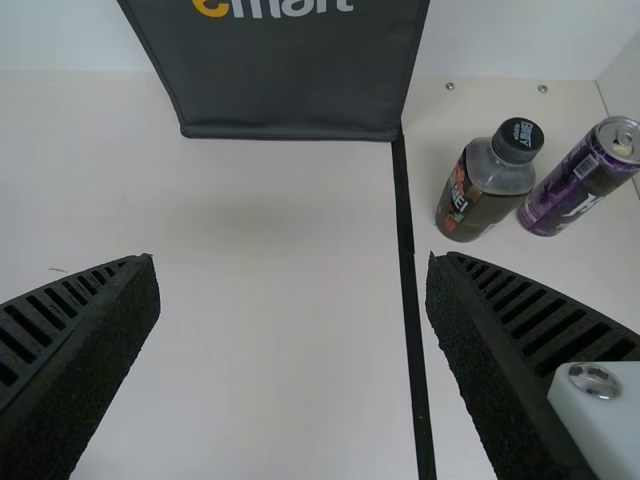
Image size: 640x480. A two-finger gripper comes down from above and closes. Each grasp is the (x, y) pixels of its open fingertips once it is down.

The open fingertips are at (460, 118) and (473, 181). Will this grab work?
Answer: No

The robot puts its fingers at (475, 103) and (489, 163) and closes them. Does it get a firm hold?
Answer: No

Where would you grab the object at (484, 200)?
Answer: [[480, 121], [542, 184]]

